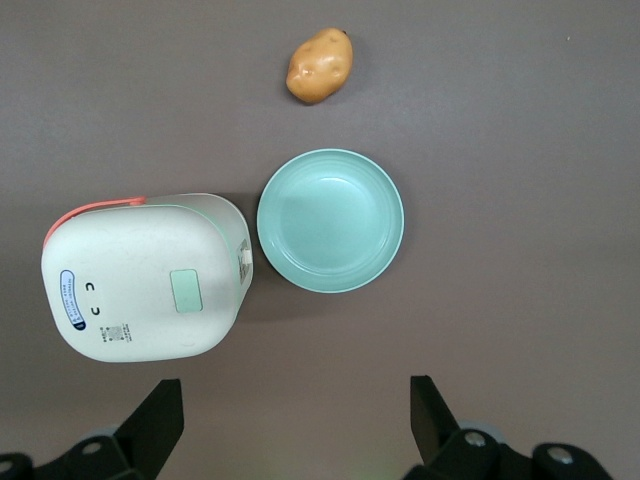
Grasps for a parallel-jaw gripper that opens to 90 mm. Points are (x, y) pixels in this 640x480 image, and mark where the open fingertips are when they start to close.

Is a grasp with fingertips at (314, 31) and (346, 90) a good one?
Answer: Yes

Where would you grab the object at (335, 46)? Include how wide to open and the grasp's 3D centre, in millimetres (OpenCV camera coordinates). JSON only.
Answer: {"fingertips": [[300, 37], [339, 99]], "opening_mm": 88, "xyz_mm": [-5, -215, 479]}

